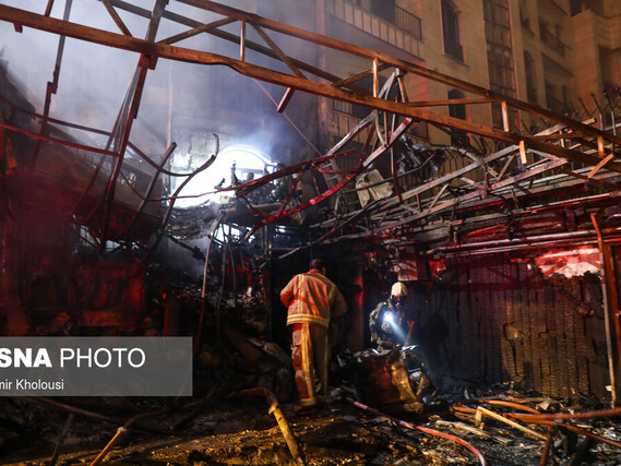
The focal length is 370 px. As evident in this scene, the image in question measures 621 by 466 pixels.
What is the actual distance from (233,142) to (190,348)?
1178cm

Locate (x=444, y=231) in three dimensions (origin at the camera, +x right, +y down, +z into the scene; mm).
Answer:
(3598, -29, 10145)

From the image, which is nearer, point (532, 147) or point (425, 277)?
point (532, 147)

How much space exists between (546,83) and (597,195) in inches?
869

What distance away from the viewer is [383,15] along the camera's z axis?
1922cm

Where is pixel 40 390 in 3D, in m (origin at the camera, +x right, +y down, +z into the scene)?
(-4.37, 2.55, 5.89)

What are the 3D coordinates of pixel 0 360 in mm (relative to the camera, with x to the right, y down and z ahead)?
(-5001, 2060, 5843)

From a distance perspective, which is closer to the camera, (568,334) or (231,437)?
(231,437)

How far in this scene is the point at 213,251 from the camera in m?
12.2

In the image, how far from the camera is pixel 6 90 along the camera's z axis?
6.55 metres

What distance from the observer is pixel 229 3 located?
18.6m

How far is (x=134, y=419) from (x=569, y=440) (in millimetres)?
6075

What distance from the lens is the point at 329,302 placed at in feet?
23.1

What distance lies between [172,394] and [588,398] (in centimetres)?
852

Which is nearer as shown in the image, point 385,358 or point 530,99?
point 385,358

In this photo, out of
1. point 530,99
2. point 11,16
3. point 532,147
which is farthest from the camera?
point 530,99

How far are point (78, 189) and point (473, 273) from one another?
9740mm

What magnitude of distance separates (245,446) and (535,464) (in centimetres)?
389

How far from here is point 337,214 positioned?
423 inches

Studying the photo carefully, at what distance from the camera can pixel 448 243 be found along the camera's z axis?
10457 mm

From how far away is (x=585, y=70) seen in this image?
2583cm

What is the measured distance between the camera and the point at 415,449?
5237 mm

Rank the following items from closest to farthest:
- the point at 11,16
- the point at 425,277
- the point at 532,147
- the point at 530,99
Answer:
1. the point at 11,16
2. the point at 532,147
3. the point at 425,277
4. the point at 530,99
